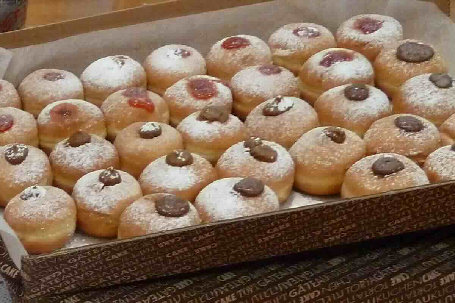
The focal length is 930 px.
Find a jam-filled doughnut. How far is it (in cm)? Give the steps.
Pixel: (381, 175)
Opposite edges: (343, 181), (421, 169)
Apparent size = sqrt((421 - 343)^2 + (181 - 169)^2) = 79 px
Physical size ≈ 8.0 cm
Depth = focal length * physical size / apparent size = 930 * 8.0 / 79 = 94.2 cm
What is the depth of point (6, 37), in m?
1.114
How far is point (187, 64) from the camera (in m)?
1.142
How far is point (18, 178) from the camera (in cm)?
95.1
